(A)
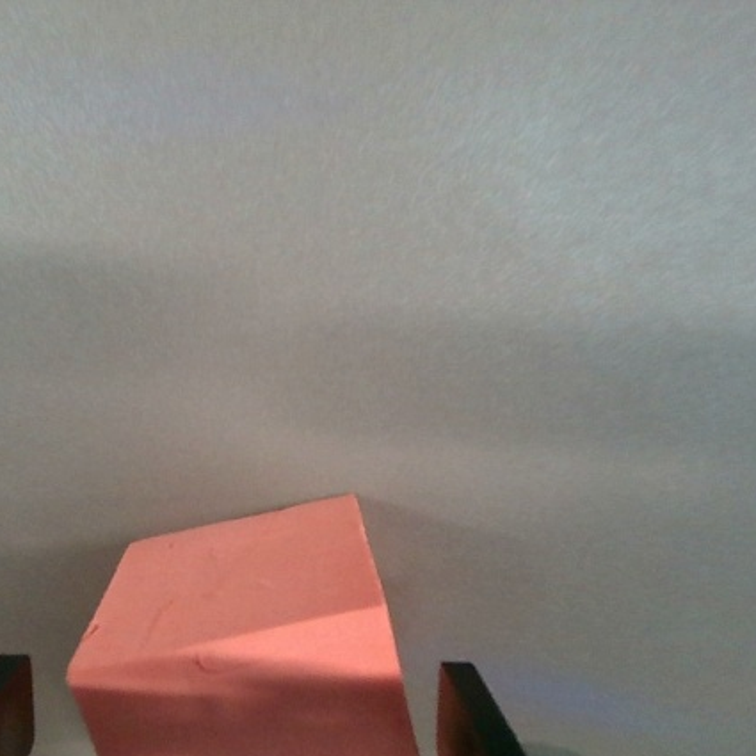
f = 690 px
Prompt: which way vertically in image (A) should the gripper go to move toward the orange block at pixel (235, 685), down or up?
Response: up

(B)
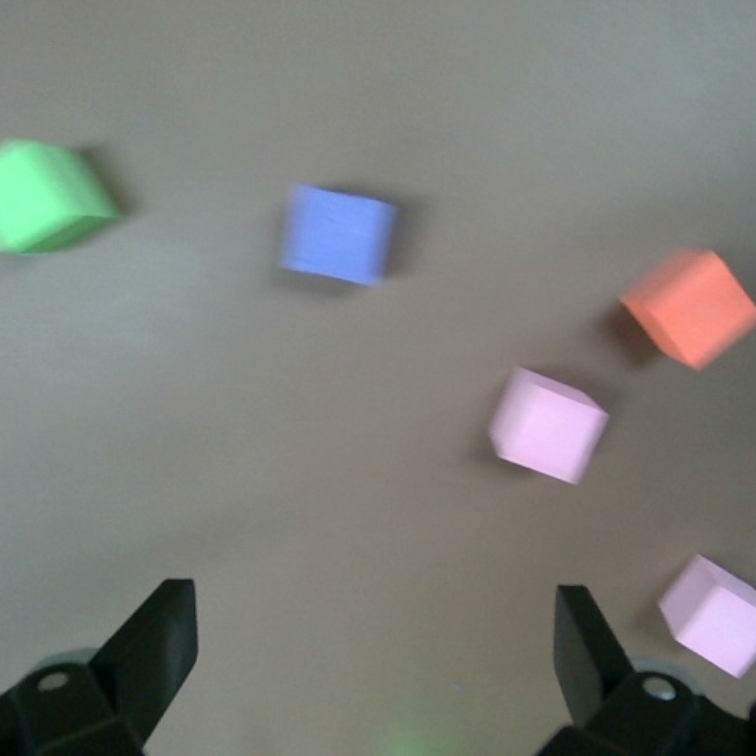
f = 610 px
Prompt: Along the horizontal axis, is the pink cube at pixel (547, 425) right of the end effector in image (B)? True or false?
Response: true

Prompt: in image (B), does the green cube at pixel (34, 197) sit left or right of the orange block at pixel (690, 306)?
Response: left

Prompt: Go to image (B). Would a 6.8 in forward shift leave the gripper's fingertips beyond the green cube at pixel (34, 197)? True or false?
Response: false

